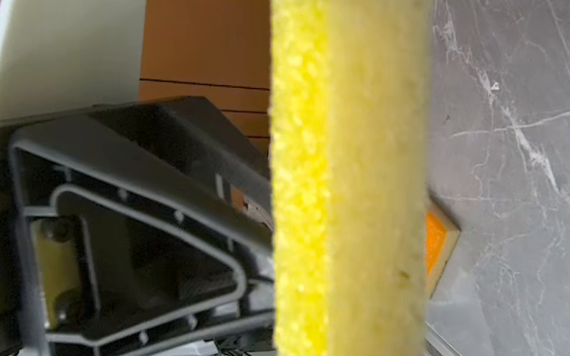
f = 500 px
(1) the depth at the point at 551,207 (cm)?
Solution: approx. 31 centimetres
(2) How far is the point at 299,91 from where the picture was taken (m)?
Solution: approx. 0.06 metres
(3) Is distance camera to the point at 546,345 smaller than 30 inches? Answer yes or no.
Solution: yes
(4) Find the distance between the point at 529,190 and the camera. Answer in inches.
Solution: approx. 13 inches
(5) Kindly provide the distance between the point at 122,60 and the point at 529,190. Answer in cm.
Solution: approx. 27 centimetres
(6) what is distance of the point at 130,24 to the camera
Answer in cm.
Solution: approx. 17 centimetres
